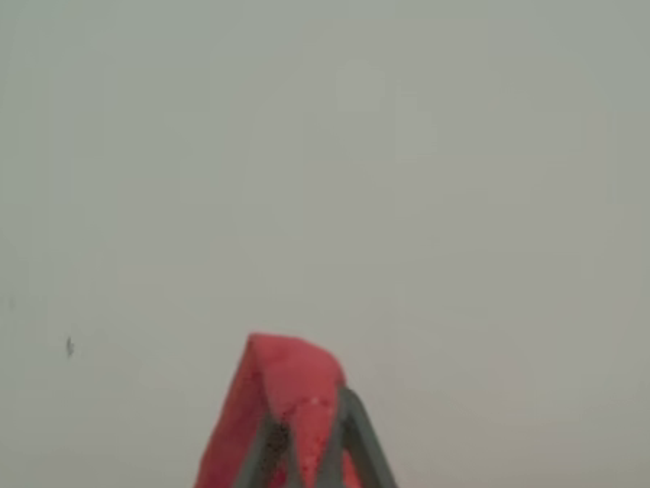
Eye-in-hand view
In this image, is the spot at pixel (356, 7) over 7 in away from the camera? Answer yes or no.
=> Yes.
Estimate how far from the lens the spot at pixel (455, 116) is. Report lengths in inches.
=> 13.4 in.
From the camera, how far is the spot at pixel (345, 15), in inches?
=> 13.0 in.
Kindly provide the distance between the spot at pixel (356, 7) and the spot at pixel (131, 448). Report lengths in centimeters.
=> 22.7 cm.
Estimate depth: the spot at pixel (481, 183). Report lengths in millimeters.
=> 348 mm.
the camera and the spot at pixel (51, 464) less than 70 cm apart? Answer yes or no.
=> Yes.
